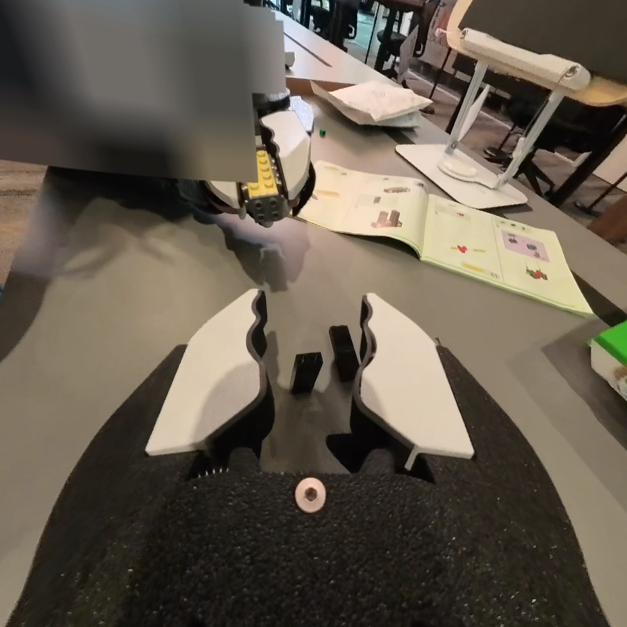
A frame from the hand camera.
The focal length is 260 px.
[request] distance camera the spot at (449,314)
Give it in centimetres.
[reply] 27.2 cm
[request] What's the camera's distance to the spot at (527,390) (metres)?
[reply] 0.230 m
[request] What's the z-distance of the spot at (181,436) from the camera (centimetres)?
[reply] 6.3 cm
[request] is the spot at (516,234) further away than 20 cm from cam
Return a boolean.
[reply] True
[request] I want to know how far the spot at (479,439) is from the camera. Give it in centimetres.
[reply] 6.3 cm
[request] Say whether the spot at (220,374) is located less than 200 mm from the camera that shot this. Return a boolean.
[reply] True
